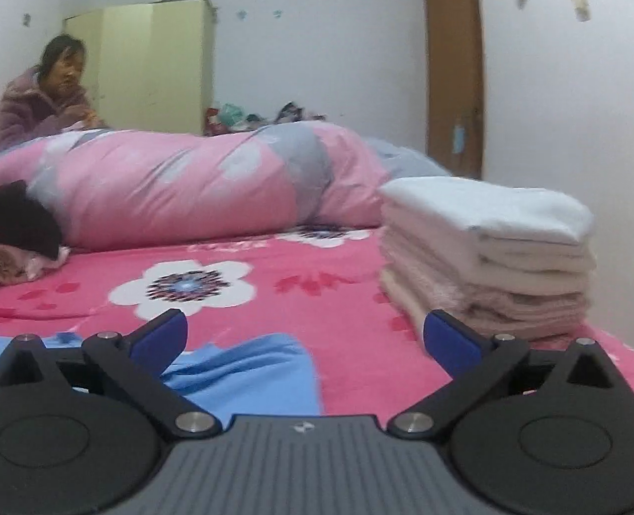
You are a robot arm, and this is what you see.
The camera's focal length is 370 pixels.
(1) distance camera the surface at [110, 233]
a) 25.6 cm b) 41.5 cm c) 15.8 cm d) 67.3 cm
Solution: d
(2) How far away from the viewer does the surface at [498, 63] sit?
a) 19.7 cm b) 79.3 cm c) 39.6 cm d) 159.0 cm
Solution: d
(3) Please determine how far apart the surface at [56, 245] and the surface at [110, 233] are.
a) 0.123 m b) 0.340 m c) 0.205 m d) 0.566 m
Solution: a
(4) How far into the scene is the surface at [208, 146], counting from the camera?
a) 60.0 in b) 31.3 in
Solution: b
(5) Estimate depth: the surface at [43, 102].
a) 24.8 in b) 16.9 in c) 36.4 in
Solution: c
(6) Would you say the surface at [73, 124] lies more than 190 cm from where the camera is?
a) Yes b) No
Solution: b
